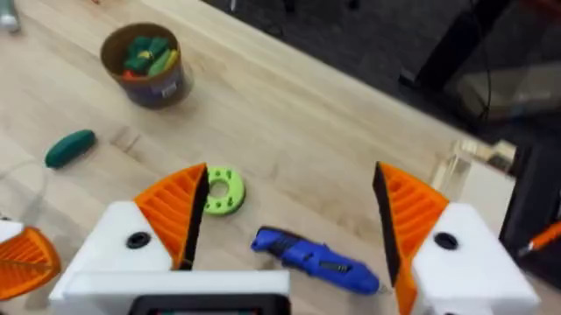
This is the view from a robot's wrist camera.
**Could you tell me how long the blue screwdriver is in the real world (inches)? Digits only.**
7.9

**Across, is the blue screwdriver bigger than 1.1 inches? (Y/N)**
Y

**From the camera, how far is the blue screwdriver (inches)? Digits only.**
19.2

